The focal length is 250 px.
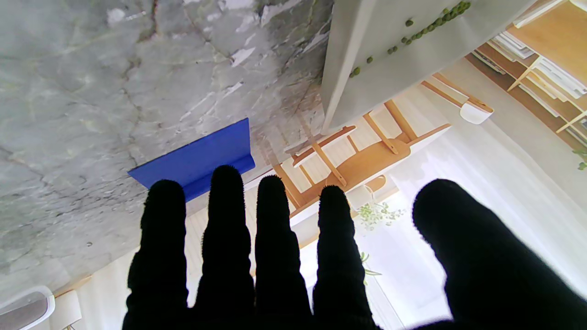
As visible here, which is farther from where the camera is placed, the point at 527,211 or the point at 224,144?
the point at 527,211

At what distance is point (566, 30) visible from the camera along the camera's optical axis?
1.661 feet

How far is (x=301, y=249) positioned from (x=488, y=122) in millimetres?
435

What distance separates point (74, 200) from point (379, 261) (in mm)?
436

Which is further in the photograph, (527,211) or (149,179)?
(527,211)

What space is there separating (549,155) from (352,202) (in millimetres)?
351

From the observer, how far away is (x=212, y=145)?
0.24 meters

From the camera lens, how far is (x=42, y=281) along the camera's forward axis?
368 mm

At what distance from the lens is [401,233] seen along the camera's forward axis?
1.463 ft

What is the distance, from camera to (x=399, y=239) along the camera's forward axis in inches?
17.51

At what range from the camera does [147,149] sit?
189mm

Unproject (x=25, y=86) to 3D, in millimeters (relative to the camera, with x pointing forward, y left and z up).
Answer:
(96, 103, 31)

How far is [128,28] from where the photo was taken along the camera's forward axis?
0.320 ft

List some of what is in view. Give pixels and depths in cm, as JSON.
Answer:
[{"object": "scraper", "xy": [196, 157], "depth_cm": 24.5}, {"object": "tray wall", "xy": [348, 60], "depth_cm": 12.5}]

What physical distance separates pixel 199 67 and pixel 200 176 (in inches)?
6.47

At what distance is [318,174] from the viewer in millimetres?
516

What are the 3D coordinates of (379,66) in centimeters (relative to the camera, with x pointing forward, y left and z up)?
(27.2, -10.0, 11.0)

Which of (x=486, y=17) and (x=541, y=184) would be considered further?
(x=541, y=184)
